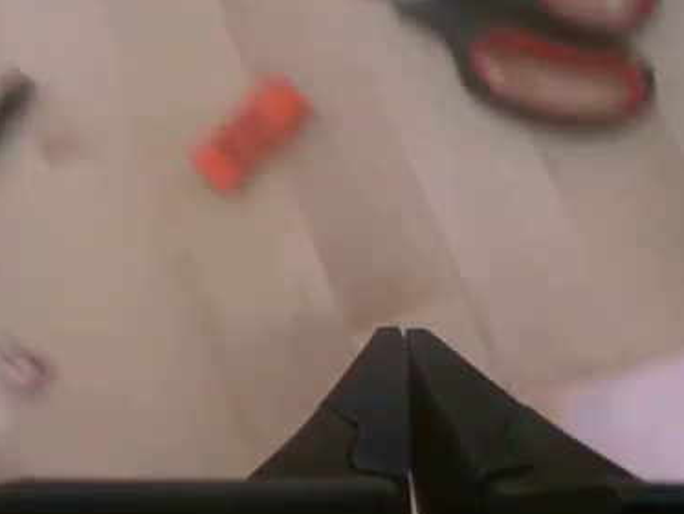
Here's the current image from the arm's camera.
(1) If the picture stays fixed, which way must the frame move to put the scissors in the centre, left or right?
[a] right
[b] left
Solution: [a] right
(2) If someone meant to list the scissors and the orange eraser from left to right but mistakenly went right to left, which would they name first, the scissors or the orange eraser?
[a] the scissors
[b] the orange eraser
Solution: [a] the scissors
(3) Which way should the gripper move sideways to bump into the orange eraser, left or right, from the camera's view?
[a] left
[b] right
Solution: [a] left
